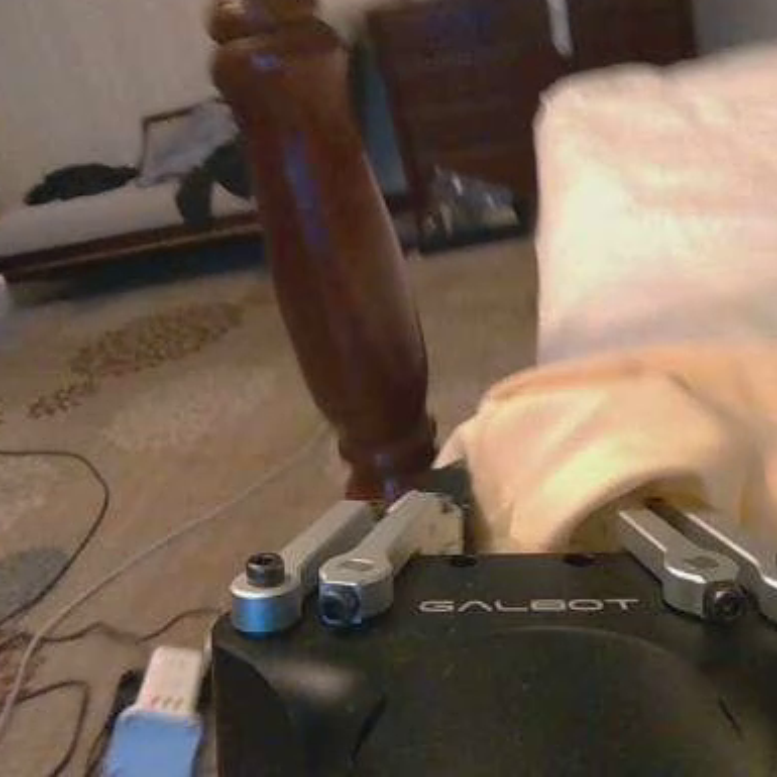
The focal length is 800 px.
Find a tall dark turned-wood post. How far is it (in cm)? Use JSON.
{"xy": [281, 59], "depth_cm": 50.6}
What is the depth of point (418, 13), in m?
2.890
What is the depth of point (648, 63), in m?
2.902
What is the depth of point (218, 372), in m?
2.260
